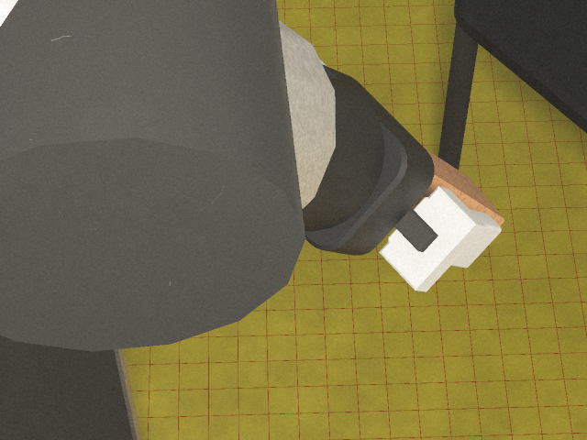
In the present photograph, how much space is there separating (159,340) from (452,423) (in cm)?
143.5

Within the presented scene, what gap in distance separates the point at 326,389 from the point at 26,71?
1.51 meters

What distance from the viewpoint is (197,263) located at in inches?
15.13

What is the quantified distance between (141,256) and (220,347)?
150.5 centimetres

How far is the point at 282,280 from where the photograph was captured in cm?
39.5

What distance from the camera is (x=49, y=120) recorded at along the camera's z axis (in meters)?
0.34

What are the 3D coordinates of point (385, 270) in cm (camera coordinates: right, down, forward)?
(12.2, 6.8, 193.9)

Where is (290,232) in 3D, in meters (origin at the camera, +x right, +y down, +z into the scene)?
(-0.001, 0.003, 0.376)

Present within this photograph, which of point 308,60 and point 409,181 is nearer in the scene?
point 308,60

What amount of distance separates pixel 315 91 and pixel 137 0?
9.3 cm

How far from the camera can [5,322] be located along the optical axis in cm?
39.9

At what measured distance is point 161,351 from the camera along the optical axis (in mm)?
1872

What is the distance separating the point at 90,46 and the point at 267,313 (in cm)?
156.0

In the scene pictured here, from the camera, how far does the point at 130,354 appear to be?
6.134ft

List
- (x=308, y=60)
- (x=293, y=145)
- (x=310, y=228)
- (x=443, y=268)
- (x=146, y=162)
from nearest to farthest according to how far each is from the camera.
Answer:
(x=146, y=162) → (x=293, y=145) → (x=308, y=60) → (x=310, y=228) → (x=443, y=268)

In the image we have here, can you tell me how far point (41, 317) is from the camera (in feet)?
1.31

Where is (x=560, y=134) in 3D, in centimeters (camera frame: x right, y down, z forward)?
(37.8, -12.1, 206.6)

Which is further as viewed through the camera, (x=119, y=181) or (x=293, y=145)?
(x=293, y=145)

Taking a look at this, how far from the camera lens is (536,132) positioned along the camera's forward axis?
206.7cm

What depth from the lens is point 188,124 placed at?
13.63 inches

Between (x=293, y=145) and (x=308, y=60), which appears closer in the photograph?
(x=293, y=145)

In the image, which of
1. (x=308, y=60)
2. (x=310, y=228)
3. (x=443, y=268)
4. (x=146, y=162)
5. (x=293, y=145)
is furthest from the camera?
(x=443, y=268)

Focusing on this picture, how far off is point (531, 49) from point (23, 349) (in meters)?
0.94
